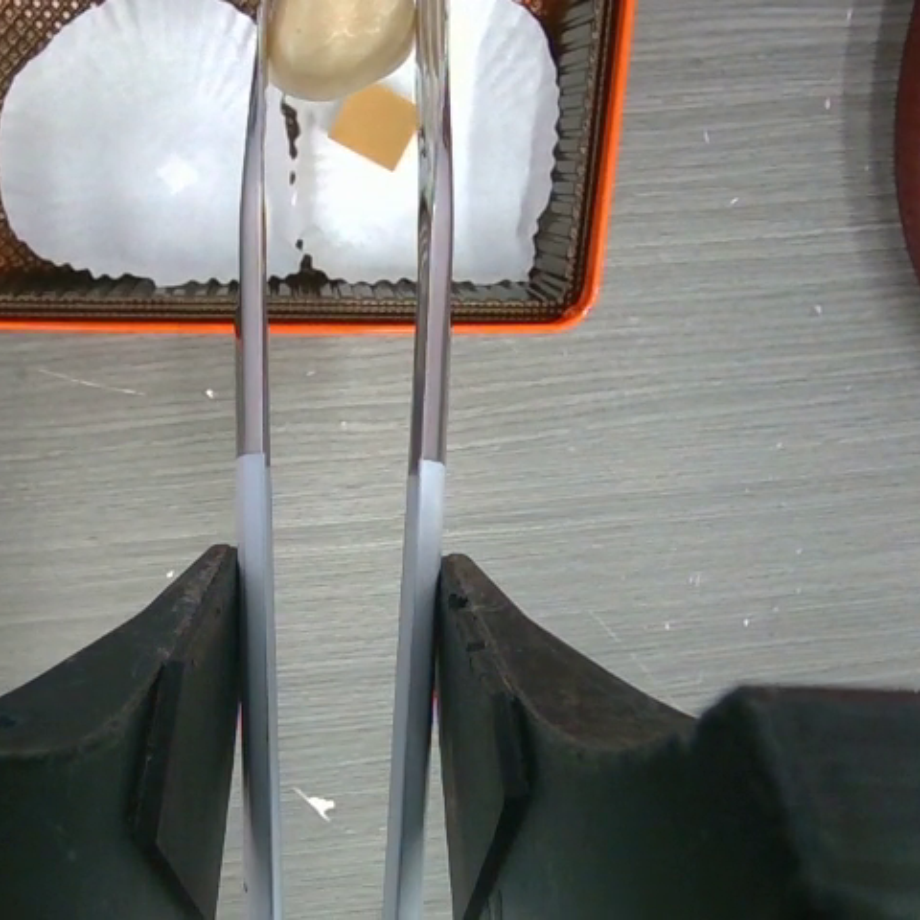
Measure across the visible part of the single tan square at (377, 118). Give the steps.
Physical size ≈ 2.1 cm
Opposite edges: (358, 155), (392, 93)
Size in pixels = √((392 - 358)² + (155 - 93)²) = 71 px
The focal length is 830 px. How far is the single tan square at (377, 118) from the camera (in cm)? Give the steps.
Distance = focal length · physical size / size in pixels = 830 · 2.1 / 71 = 24.5 cm
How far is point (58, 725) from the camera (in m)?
0.071
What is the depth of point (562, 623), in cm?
34.1
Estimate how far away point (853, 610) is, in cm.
35.0
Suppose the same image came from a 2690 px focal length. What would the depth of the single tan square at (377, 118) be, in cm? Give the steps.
Distance = focal length · physical size / size in pixels = 2690 · 2.1 / 71 = 79.6 cm
